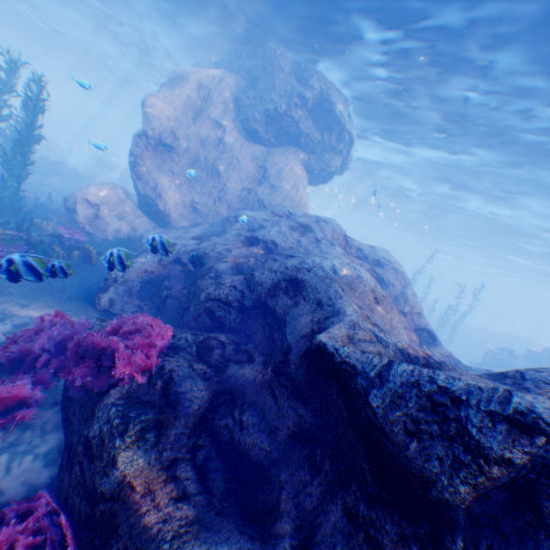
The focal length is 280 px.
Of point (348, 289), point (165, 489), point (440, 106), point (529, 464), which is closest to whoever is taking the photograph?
point (529, 464)

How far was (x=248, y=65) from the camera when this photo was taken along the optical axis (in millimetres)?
14531

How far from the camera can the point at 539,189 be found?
1630 centimetres

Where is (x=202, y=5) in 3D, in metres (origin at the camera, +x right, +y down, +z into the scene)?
(-3.48, -12.90, 13.16)

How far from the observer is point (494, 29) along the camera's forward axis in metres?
8.59

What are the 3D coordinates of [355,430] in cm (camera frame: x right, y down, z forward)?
(85, 165, 291)

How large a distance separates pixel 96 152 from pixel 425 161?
3921cm

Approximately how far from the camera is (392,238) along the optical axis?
58812 mm

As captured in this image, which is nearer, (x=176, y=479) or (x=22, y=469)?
(x=176, y=479)

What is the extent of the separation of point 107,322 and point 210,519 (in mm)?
3303

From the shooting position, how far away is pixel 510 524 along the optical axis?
7.47ft

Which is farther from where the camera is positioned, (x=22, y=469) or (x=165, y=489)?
(x=22, y=469)

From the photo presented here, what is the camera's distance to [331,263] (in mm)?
5742

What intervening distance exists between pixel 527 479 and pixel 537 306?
8825 cm

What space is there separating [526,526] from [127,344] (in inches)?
178

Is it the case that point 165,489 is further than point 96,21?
No

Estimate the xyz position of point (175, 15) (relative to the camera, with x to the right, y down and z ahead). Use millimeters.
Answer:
(-5329, -13958, 14766)

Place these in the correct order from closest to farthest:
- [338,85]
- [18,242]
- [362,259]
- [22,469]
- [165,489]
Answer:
1. [165,489]
2. [22,469]
3. [18,242]
4. [362,259]
5. [338,85]

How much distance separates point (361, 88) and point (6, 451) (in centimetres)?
1779

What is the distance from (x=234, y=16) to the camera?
1298 cm

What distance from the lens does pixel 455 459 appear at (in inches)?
86.7

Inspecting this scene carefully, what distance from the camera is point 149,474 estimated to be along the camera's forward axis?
2867 millimetres

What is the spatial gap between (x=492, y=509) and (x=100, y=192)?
13.8m
